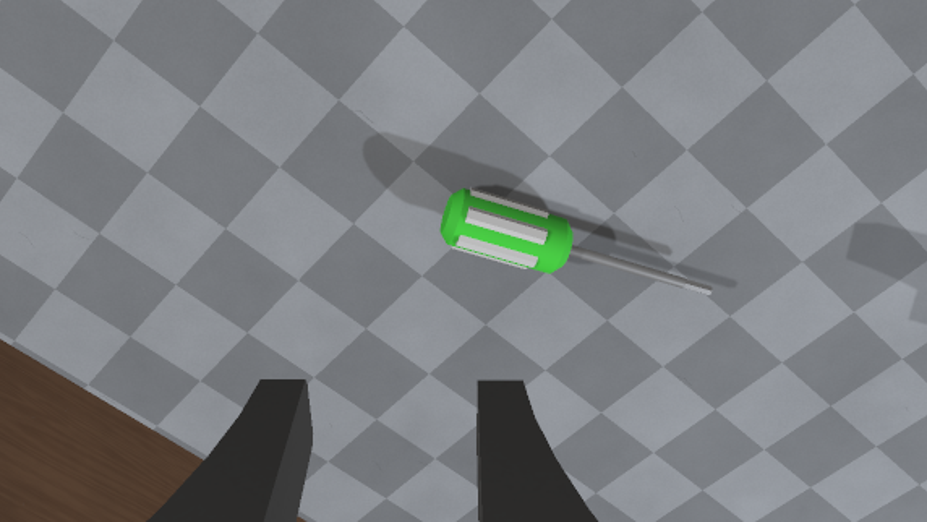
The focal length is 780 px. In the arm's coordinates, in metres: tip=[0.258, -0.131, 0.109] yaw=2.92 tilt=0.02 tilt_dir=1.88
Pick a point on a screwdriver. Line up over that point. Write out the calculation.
Screwdriver: at (529, 237)
Where the gripper would land: (422, 93)
Gap right in the picture ≈ 0.033 m
Gap up in the picture ≈ -0.041 m
Picture right, in the arm's axes = (cos(yaw), sin(yaw)) = (cos(2.92), sin(2.92)) = (-0.976, 0.220)
Picture up, in the arm's axes = (-sin(yaw), cos(yaw)) = (-0.220, -0.976)
Move = gap right * picture right + gap up * picture up = 0.033 * (-0.976, 0.220) + (-0.041) * (-0.220, -0.976) = (-0.023, 0.047) m
Target = tip + move = (0.258, -0.131) + (-0.023, 0.047) = (0.235, -0.084) m
Length of the move = sqrt((-0.023)^2 + 0.047^2) = 0.052 m
Lined up to begin with (within 0.02 m)? 0.052 >= 0.02, so no
